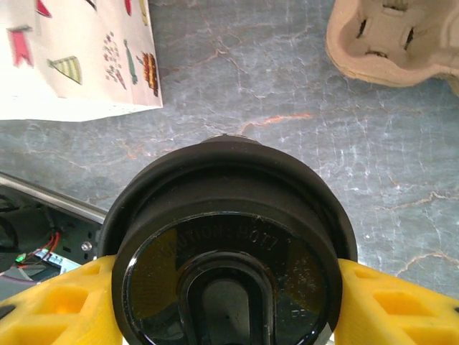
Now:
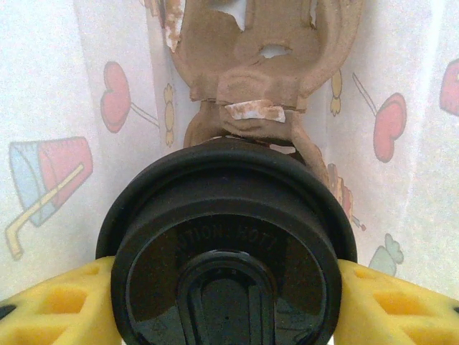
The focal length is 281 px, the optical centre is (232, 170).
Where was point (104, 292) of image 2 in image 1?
on the gripper
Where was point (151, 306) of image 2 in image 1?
moved
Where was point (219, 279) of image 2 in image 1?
moved
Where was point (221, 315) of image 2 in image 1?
moved
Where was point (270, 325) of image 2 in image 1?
moved
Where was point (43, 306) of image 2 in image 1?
on the gripper
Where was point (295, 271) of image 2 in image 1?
moved
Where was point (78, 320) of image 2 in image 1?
on the gripper
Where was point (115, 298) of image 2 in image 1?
on the gripper
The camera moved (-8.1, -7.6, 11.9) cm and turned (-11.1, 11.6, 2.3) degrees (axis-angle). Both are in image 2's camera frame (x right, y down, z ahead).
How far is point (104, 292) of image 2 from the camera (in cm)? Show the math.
In image 1: it moves with the camera, so can't triangulate
Estimated depth ≈ 7.3 cm
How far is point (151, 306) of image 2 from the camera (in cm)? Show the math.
In image 1: it moved, so can't triangulate
Estimated depth ≈ 7.8 cm
